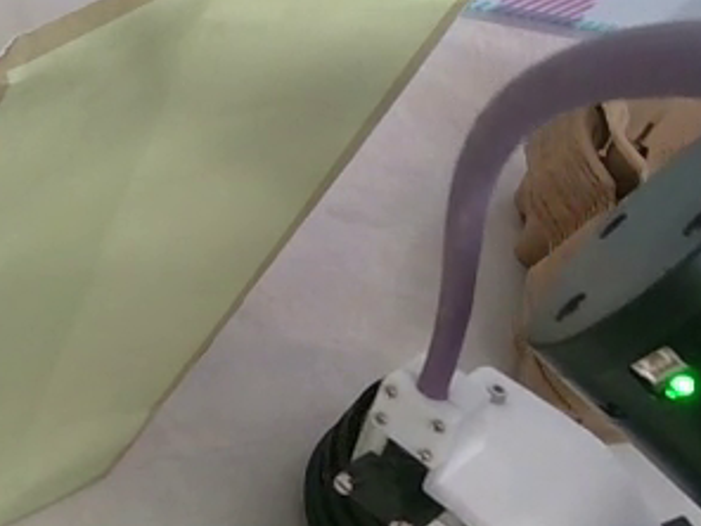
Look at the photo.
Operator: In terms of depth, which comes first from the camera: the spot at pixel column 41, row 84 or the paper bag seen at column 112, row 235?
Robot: spot at pixel column 41, row 84
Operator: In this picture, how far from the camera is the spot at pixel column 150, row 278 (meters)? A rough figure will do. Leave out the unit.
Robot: 0.21
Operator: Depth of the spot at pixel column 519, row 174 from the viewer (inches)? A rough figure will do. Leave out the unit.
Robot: 25
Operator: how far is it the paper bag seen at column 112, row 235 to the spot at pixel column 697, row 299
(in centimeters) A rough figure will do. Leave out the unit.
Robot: 10
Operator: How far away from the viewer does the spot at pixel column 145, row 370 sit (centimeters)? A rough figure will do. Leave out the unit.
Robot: 27
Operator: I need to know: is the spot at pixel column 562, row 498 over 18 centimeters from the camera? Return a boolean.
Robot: True
